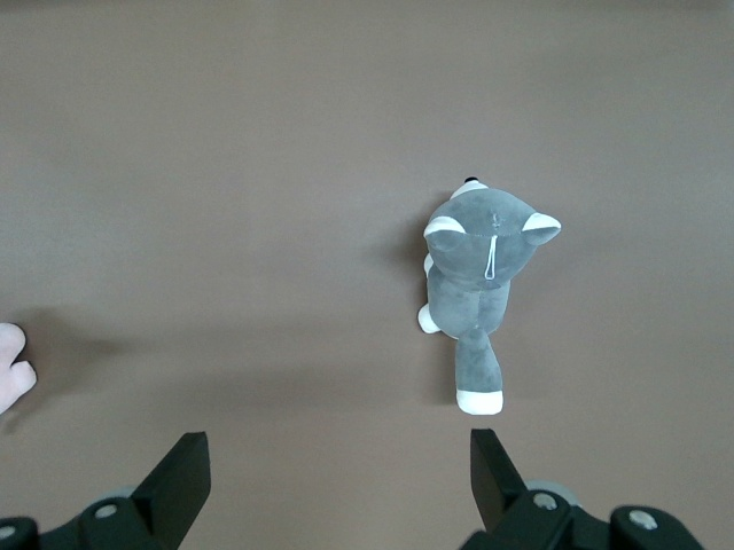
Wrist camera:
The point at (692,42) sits 60.5 centimeters from the camera.
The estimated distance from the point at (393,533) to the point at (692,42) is 79.5 centimeters.
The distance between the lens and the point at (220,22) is 58.4 centimeters.
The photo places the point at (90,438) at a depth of 59.8 centimeters.
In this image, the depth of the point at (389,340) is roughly 60.7 centimeters.
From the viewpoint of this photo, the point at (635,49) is 60.3 centimeters away.
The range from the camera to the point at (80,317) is 59.2 centimeters.
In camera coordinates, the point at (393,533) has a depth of 61.7 centimeters.
